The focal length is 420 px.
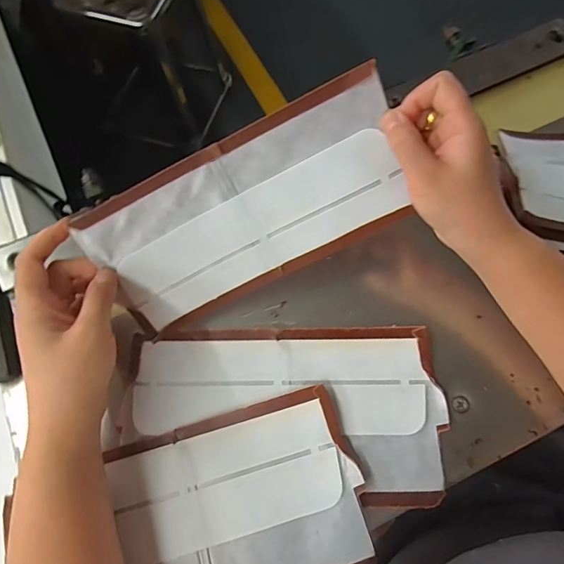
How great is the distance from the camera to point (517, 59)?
0.403m

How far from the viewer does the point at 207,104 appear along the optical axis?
143.2 centimetres

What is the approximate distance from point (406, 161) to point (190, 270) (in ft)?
0.566

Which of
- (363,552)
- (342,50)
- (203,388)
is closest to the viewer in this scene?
(363,552)

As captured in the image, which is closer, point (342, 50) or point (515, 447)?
point (515, 447)

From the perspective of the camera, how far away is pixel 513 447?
0.982ft

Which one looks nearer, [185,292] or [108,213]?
[108,213]

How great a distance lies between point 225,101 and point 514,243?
1362 millimetres

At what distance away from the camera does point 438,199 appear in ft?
0.910

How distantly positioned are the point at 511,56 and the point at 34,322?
1.537 feet

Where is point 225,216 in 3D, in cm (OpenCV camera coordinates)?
(-4.1, -4.8, 30.6)

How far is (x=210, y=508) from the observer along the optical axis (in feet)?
0.951

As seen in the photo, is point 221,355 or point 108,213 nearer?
point 108,213

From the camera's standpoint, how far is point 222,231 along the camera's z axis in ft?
1.017

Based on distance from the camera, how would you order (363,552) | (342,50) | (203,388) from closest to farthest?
(363,552) < (203,388) < (342,50)

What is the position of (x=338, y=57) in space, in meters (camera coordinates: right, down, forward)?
(0.265, -1.046, 1.948)

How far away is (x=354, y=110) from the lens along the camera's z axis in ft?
0.930

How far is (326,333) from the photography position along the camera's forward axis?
13.08 inches

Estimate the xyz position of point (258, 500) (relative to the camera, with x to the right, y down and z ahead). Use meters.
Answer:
(-0.016, 0.153, 0.291)

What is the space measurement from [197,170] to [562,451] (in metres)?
0.457

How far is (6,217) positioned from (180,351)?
1.098ft

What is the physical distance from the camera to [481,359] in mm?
353

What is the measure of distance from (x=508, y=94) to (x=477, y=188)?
21.1 centimetres
